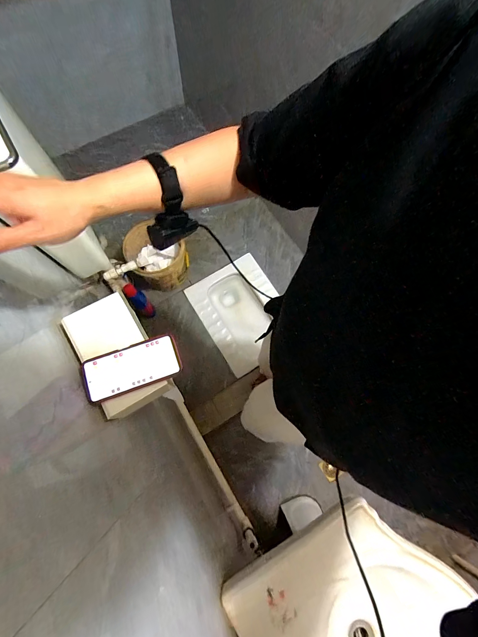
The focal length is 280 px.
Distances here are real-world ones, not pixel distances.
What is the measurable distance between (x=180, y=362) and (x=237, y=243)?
107.0cm

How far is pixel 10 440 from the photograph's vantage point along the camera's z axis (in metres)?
0.291

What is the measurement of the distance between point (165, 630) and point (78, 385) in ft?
1.159

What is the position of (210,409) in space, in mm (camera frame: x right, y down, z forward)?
(-127, 403, 1246)

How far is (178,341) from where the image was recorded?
51.50 inches

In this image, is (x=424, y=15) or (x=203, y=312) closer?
(x=424, y=15)

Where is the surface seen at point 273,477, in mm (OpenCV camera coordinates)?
(154, 716, 1269)

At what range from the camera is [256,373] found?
4.409 feet

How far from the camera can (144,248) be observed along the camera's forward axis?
1.313m

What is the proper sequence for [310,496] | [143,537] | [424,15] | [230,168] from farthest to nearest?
[310,496] → [143,537] → [230,168] → [424,15]

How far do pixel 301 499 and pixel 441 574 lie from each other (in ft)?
2.566

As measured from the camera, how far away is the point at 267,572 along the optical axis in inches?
21.26

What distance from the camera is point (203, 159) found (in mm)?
349

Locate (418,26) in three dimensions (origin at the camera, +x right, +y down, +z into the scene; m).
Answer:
(0.160, -0.260, 0.251)

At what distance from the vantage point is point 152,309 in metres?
1.348

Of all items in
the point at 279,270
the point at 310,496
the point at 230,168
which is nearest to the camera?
the point at 230,168

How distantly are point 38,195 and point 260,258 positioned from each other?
126.7 cm

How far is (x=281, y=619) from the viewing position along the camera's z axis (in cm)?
52.4

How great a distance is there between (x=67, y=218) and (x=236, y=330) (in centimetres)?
110.0

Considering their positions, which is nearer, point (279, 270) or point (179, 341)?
point (179, 341)

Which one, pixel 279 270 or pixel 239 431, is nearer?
pixel 239 431

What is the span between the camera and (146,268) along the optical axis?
1.351 meters

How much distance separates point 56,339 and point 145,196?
326 mm
